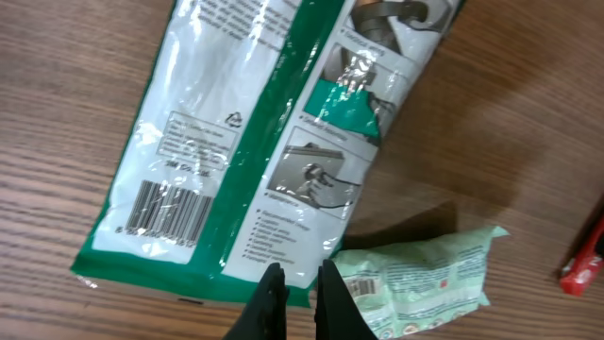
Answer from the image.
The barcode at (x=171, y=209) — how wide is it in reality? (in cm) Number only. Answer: 4
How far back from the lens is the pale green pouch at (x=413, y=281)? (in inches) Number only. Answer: 8
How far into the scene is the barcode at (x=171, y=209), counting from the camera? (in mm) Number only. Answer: 160
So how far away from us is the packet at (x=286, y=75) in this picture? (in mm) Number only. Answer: 154
